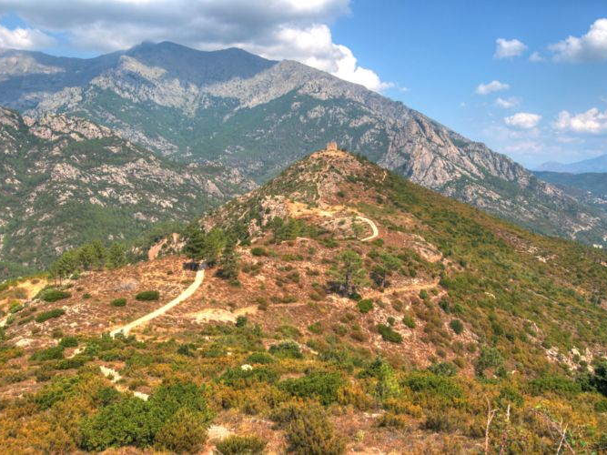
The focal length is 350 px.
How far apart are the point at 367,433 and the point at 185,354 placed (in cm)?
1892

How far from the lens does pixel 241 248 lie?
65.8 metres

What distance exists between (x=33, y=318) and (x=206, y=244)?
26337 millimetres

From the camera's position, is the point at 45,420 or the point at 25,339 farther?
the point at 25,339

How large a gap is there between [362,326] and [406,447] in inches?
1391

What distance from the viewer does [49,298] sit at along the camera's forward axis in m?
41.5

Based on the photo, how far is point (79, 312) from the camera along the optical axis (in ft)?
124

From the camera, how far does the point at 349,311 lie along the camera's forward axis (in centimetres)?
4988

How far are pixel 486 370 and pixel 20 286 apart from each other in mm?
80595

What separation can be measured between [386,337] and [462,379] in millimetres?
22418

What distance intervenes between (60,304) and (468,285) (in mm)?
69812

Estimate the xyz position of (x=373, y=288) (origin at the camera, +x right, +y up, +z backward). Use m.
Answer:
(12.08, -10.57, -59.81)

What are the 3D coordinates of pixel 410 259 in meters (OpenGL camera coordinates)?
(22.74, -6.99, -73.46)

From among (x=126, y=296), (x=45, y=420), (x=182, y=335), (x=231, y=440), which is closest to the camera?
(x=231, y=440)

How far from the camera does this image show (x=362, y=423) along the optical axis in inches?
596

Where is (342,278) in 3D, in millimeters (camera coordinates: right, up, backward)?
(6284, -8245, -55761)

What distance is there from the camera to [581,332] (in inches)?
2591

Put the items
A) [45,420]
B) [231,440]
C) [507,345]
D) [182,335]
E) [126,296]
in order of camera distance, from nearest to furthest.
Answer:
[231,440] → [45,420] → [182,335] → [126,296] → [507,345]

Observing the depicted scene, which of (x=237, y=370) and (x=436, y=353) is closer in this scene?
(x=237, y=370)

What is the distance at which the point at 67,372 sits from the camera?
2277cm

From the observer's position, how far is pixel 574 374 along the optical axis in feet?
167

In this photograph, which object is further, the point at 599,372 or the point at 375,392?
the point at 599,372

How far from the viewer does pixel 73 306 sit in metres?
39.3
